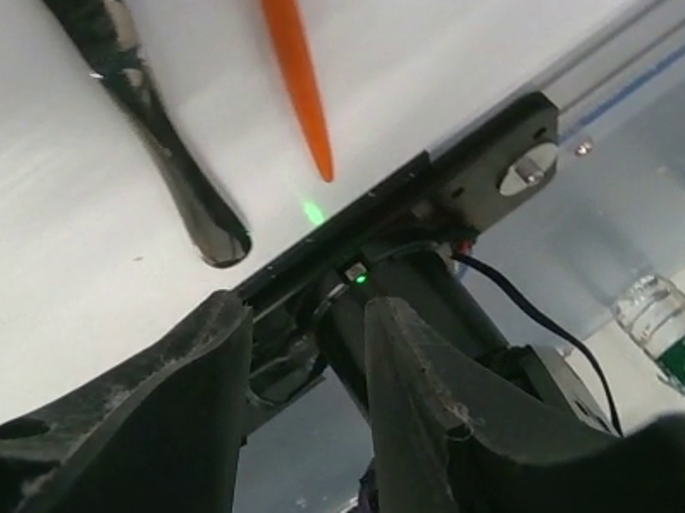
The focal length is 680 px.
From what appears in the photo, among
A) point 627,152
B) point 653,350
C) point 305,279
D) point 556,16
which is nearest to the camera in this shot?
point 556,16

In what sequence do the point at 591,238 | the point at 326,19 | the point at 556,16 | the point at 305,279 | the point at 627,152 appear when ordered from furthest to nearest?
the point at 591,238 > the point at 627,152 > the point at 305,279 > the point at 556,16 > the point at 326,19

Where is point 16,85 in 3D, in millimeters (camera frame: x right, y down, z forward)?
(-66, -35, 132)

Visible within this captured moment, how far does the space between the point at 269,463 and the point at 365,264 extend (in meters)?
0.232

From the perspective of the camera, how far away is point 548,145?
0.283 meters

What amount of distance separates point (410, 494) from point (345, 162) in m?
0.142

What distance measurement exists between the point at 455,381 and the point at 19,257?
0.125 metres

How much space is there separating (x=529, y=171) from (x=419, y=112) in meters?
0.088

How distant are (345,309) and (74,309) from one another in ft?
0.320

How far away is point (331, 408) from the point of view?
0.421 metres

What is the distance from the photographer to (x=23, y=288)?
0.181 metres

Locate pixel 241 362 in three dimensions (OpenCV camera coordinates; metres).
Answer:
(-0.020, 0.021, 0.134)

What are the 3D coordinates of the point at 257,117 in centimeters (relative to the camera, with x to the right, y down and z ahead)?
(-2.3, -3.8, 18.1)

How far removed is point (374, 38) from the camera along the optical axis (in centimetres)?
18.2

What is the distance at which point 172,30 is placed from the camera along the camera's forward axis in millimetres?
143

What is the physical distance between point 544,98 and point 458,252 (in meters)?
0.079

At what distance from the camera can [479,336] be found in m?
0.247

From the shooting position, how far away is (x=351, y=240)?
10.15 inches

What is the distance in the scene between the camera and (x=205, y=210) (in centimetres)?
19.5

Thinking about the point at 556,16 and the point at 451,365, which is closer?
the point at 451,365

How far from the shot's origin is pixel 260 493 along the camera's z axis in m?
0.488

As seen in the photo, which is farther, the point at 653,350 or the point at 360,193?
the point at 653,350

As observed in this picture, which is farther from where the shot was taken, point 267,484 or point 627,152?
point 267,484
